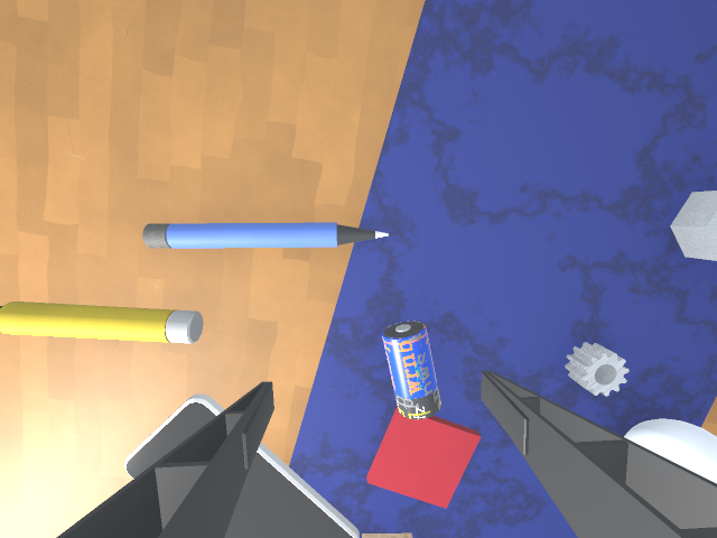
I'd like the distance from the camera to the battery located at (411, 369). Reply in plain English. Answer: Maybe 18.1 centimeters.
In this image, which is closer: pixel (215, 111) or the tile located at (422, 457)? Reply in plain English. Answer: pixel (215, 111)
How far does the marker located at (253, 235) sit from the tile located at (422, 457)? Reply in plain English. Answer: It comes to 17.5 centimeters.
